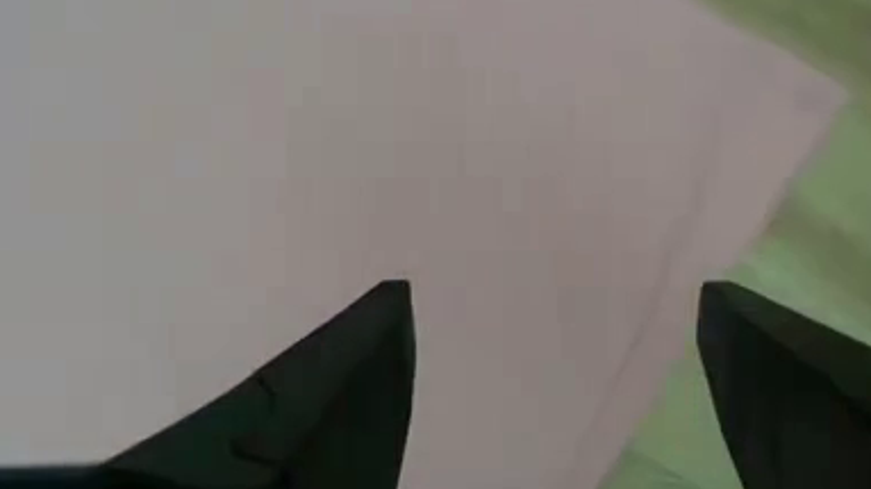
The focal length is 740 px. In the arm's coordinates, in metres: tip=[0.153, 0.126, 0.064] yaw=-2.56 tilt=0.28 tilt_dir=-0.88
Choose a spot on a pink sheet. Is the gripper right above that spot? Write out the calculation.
Pink sheet: at (185, 119)
Going straight down, the gripper lands at: (549, 236)
Error right in the picture ~ -0.091 m
Error up in the picture ~ 0.030 m
Picture right, in the arm's axes = (cos(yaw), sin(yaw)) = (cos(-2.56), sin(-2.56)) = (-0.836, -0.549)
Picture up, in the arm's axes = (-sin(yaw), cos(yaw)) = (0.549, -0.836)
Move = error right * picture right + error up * picture up = -0.091 * (-0.836, -0.549) + 0.030 * (0.549, -0.836) = (0.093, 0.025) m
Goal = tip + move = (0.153, 0.126) + (0.093, 0.025) = (0.246, 0.151) m
Distance to move = sqrt(0.093**2 + 0.025**2) = 0.096 m
Lined up (within 0.02 m)? 0.096 >= 0.02, so no
